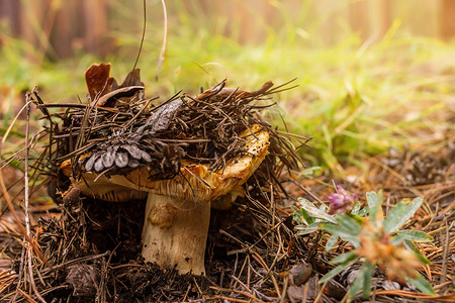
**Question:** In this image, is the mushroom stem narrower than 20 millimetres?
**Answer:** No

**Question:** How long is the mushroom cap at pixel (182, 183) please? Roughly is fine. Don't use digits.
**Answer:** Ninety millimetres

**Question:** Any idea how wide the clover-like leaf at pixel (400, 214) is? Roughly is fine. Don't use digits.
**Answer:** Eight millimetres

